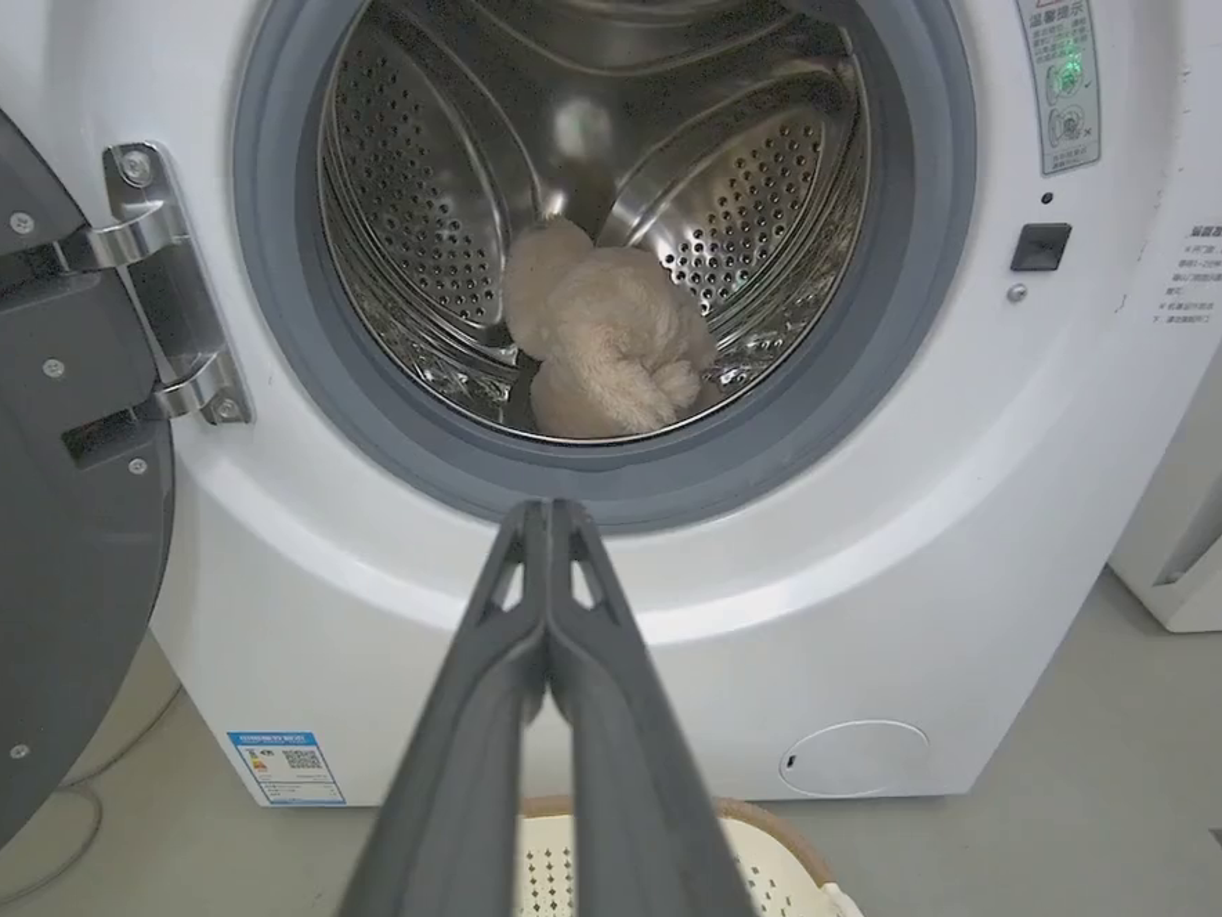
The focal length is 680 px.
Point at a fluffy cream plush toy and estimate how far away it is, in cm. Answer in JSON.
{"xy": [602, 320], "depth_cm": 46.0}
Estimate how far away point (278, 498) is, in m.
0.404
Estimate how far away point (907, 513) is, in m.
0.394
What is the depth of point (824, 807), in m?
0.583
